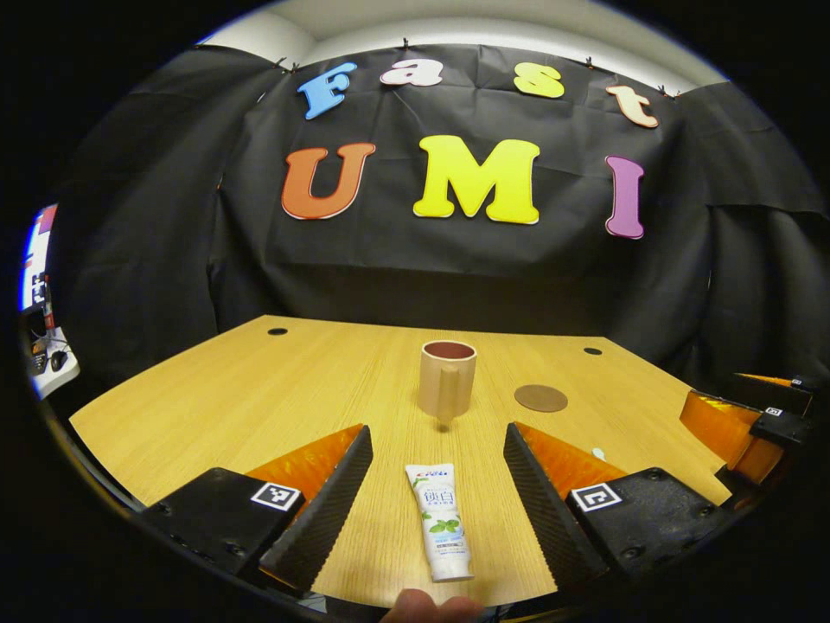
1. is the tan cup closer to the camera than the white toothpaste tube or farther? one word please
farther
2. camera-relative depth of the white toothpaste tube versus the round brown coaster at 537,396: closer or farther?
closer
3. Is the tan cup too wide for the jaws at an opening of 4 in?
nope
